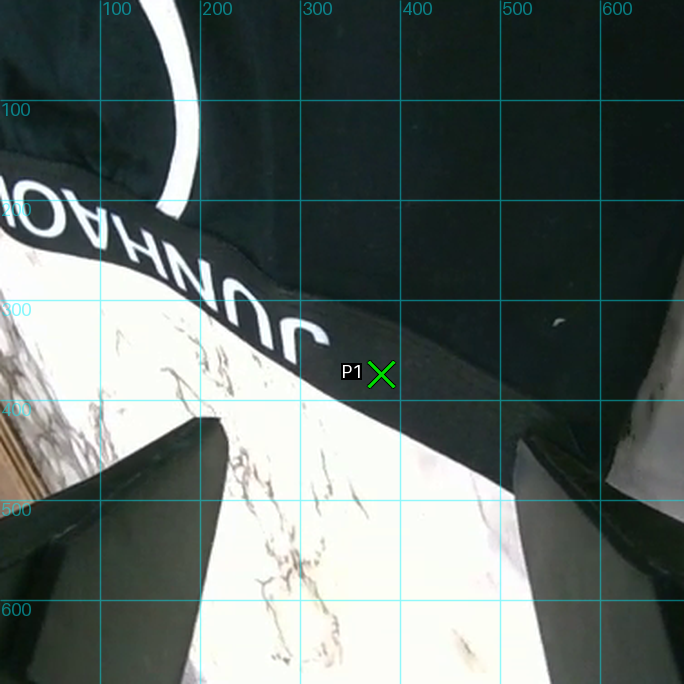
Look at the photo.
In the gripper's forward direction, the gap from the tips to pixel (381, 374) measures 1.9 cm.
